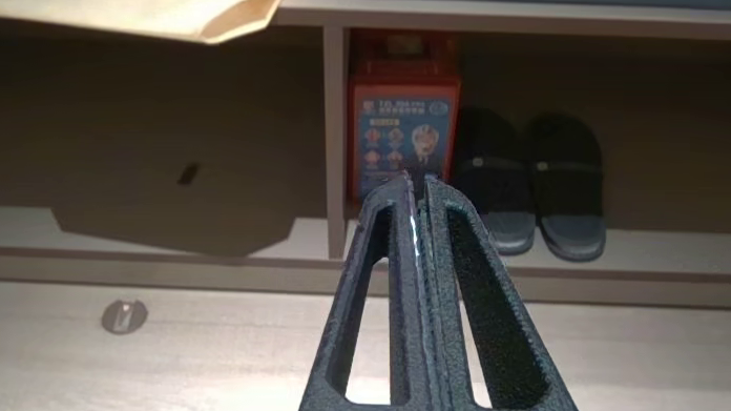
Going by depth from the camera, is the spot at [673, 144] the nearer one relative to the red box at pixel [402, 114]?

No.

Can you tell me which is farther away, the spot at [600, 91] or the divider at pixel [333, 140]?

The spot at [600, 91].

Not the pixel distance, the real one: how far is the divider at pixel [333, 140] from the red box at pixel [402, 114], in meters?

0.141 m.

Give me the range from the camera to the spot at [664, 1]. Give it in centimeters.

65.2 cm.

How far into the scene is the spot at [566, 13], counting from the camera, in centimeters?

64.9 cm.

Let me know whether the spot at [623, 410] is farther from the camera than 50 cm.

Yes.

